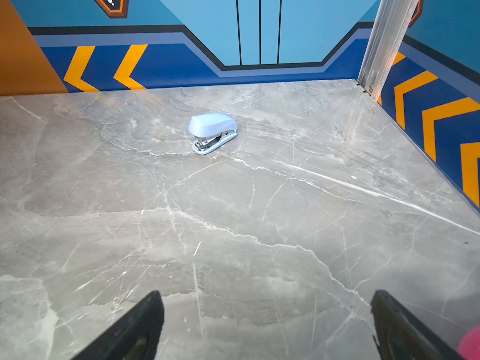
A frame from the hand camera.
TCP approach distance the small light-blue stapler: 185 millimeters.
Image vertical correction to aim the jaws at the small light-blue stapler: Up.
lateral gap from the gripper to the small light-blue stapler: 67 millimeters left.
